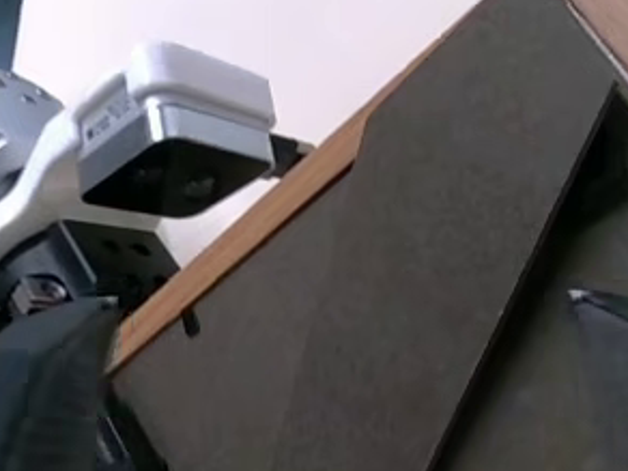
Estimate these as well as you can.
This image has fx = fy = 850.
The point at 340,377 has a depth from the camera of 176 mm.
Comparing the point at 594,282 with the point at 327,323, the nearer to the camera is the point at 594,282.
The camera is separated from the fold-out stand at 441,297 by 164 mm.
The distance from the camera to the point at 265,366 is 197 mm.
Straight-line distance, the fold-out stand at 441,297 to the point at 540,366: 22 mm.
